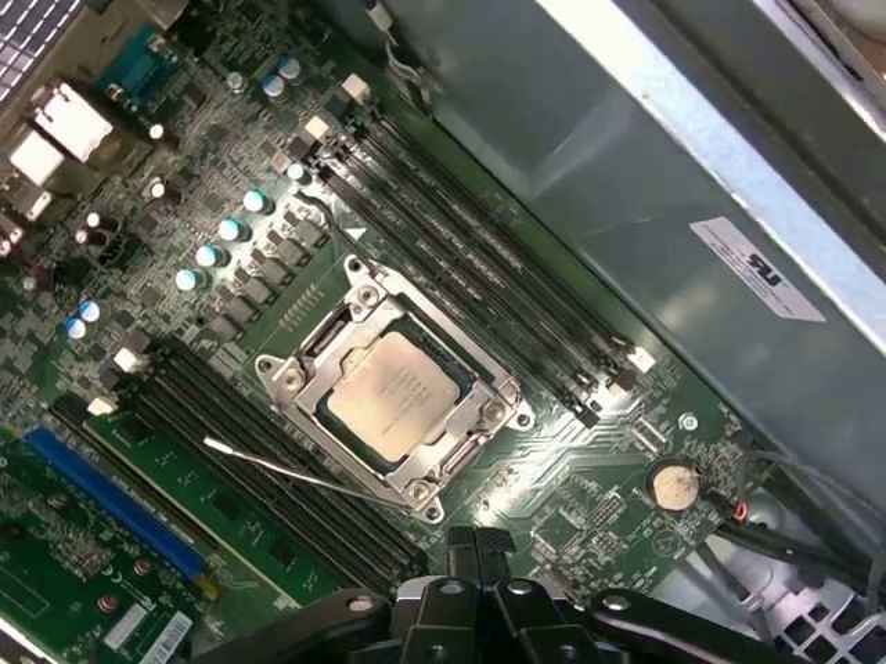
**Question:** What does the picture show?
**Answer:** A black gripper reaches over a green computer motherboard with a processor in its socket, inside a grey metal case.

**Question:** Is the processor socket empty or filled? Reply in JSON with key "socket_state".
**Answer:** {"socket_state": "filled"}

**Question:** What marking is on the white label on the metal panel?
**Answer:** It has a black, slanted logo that looks like a backwards R joined to a U.

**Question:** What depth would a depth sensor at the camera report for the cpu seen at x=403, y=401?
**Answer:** about 22.4cm

